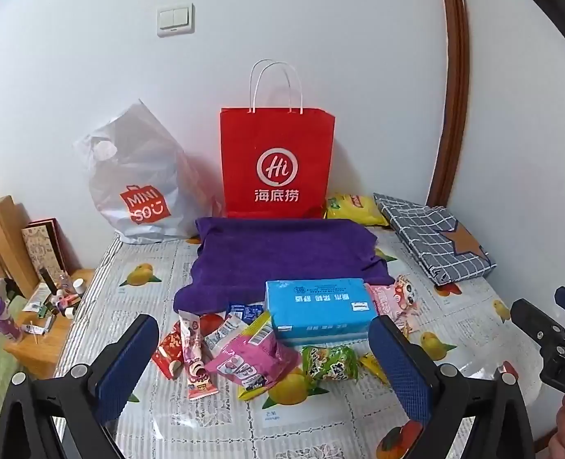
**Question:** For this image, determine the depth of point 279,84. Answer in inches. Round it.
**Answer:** 21 inches

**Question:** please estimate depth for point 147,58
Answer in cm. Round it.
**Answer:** 43 centimeters

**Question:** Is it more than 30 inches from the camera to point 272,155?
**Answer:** No

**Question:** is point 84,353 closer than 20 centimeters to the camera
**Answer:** No

